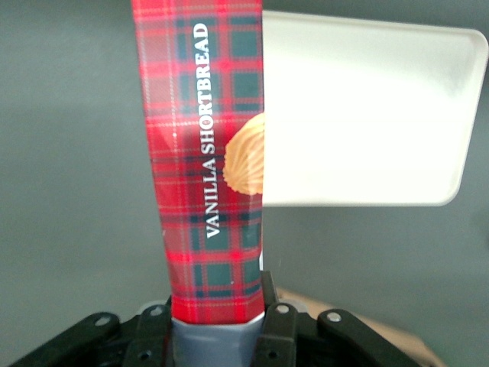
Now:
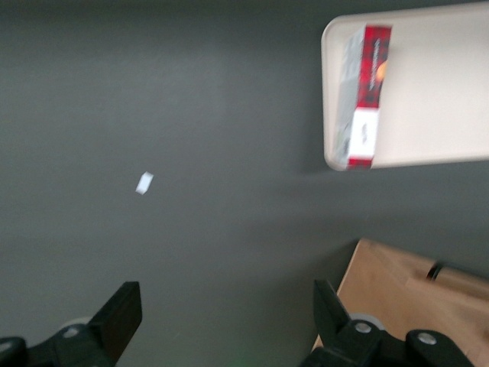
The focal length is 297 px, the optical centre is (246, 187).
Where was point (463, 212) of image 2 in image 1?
[386, 261]
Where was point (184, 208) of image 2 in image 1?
[39, 239]
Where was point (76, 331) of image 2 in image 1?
on the gripper
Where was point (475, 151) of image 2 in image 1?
[405, 195]
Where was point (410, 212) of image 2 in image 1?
[330, 259]
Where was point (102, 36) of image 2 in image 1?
out of view
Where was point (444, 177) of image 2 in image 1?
[370, 221]
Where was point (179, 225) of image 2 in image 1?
[31, 261]
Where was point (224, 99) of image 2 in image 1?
[100, 98]
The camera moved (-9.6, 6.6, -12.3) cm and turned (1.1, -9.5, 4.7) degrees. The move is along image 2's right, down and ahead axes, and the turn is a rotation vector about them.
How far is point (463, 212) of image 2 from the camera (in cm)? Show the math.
Match in image 1: (386, 261)
Lens distortion: small
With the camera's turn undone = (386, 261) rotated by (-1.1, 9.5, -4.7) degrees = (460, 260)
Disparity in y = 260 − 212 = 48 px
Pixels from centre = 260 − 187 = 73 px
Depth = (focal length × move down − pixels from centre × move ahead) / disparity = (297 × 6.6 − 73 × (-12.3)) / 48 = (1960.2 − (-897.9)) / 48 = 2858.1 / 48 = 59.5 cm
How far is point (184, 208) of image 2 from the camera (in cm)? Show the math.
Match in image 1: (39, 239)
Lens distortion: small
With the camera's turn undone = (39, 239) rotated by (-1.1, 9.5, -4.7) degrees = (109, 253)
Disparity in x = 109 − 184 = -75 px
Pixels from centre = 109 − 246 = -137 px
Depth = (focal length × move right − pixels from centre × move ahead) / disparity = (297 × (-9.6) − (-137) × (-12.3)) / (-75) = (-2851.2 − 1685.1) / (-75) = -4536.3 / (-75) = 60.5 cm
